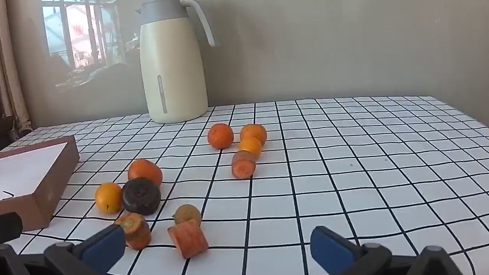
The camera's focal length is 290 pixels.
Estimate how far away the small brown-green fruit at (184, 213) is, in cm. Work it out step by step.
Real size ≈ 2.4 cm
Edges: (174, 213), (201, 215)
Apparent size = √((201 - 174)² + (215 - 213)²) = 27 px
Depth = focal length · real size / apparent size = 290 · 2.4 / 27 = 25.8 cm
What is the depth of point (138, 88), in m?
0.706
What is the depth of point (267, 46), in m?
0.622
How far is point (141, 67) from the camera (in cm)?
56.5
